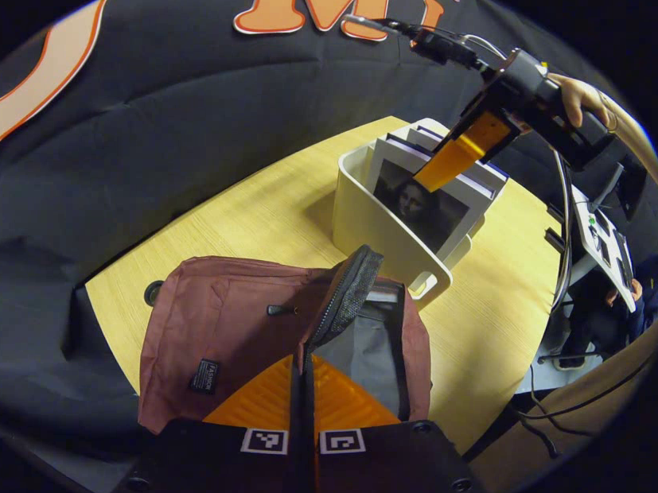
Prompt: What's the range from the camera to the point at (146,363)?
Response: About 8.1 in

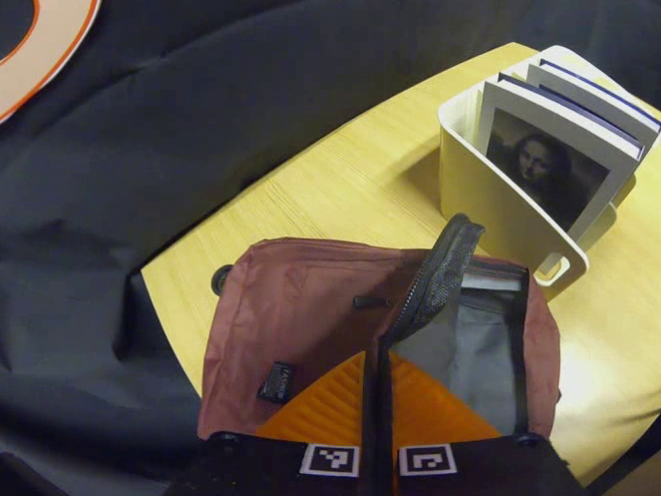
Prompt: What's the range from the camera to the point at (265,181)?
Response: About 21.7 in

